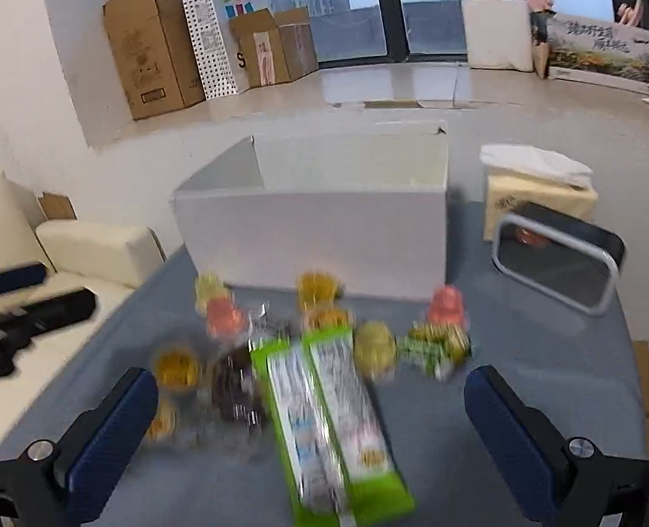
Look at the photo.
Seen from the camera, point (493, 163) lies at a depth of 355 mm.
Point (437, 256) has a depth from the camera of 314 mm.
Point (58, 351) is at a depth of 728 mm.
